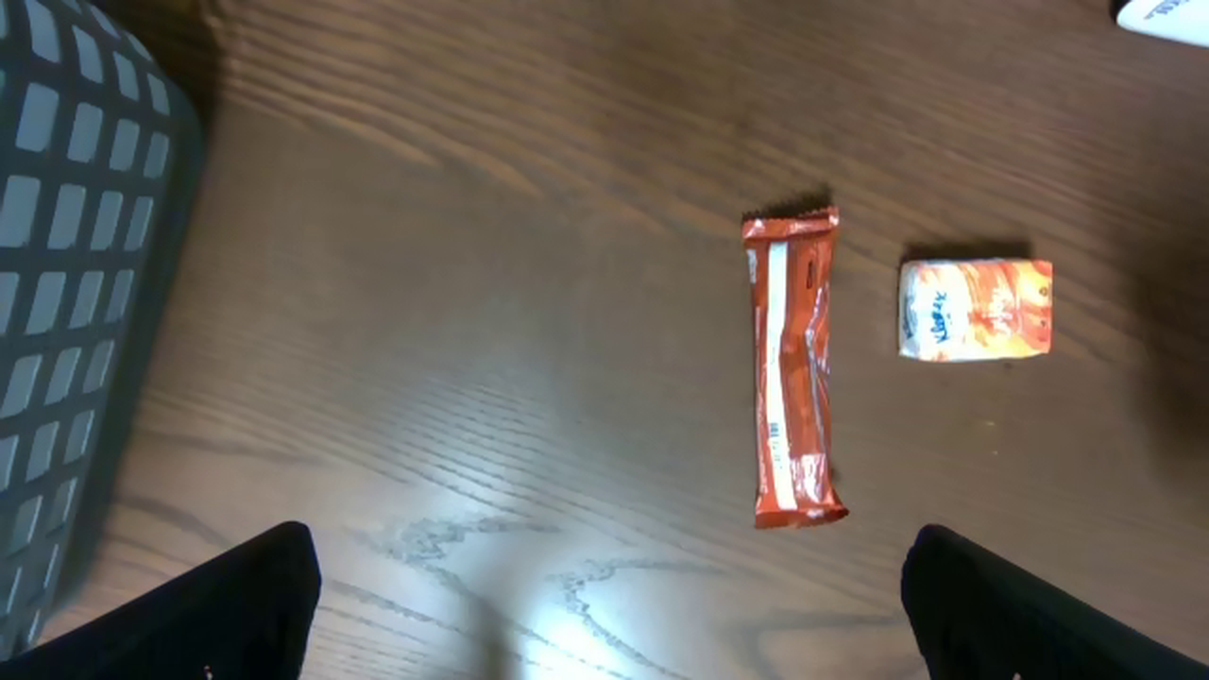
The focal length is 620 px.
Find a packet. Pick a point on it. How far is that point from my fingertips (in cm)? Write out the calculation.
Where the fingertips would meet: at (602, 558), depth ≈ 9.5 cm
Packet: at (975, 305), depth ≈ 32.8 cm
Ahead = object depth - fingertip depth = 32.8 - 9.5 = 23.3 cm
Right of the fingertips ≈ 19.8 cm
Down from the fingertips ≈ -5.3 cm
Total distance = √(ahead² + right² + down²) = √(23.3² + 19.8² + (-5.3)²) = 31.0 cm
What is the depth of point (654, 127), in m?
0.35
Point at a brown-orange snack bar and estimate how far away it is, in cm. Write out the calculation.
Position in the image: (790, 242)
Opposite edges: (790, 217), (800, 525)
Size in pixels = √((800 - 790)² + (525 - 217)²) = 308 px
Real size ≈ 17.9 cm
Distance from the camera = focal length · real size / size in pixels = 620 · 17.9 / 308 = 36.0 cm
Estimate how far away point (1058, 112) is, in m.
0.35
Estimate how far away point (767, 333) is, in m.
0.35
